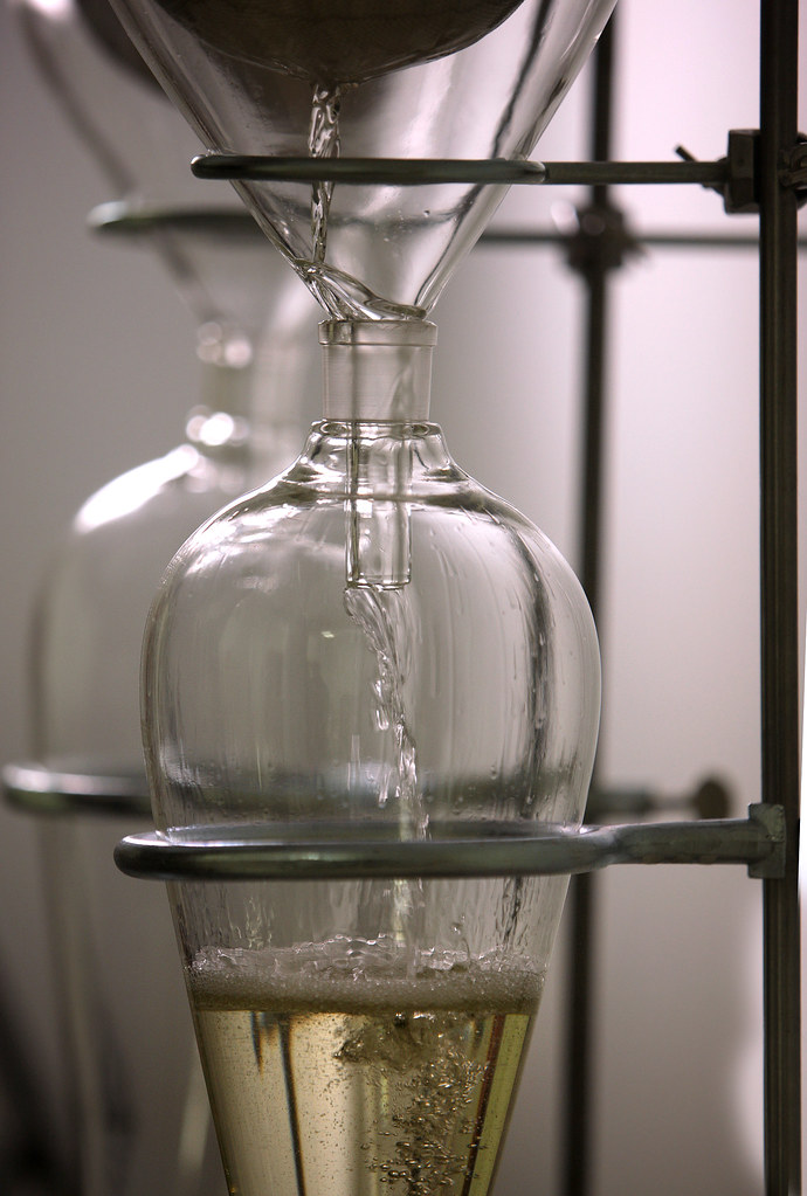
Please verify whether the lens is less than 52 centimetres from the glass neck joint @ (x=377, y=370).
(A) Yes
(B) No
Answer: B
